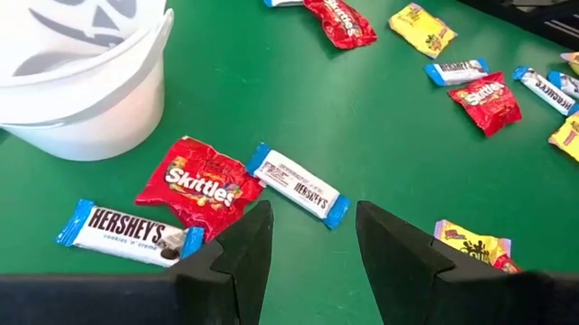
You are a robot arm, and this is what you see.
### Tell me which is farther from the gripper's fingertips, the white bucket at <81, 109> or the yellow packet at <427, 32>.
The yellow packet.

### From where the camera sits, is the red candy packet at <202, 183> farther or closer than the white bucket at <81, 109>?
Farther.

### In comparison with the red candy packet at <202, 183>, is the yellow packet at <427, 32> positioned left or right in the photo?
Right.

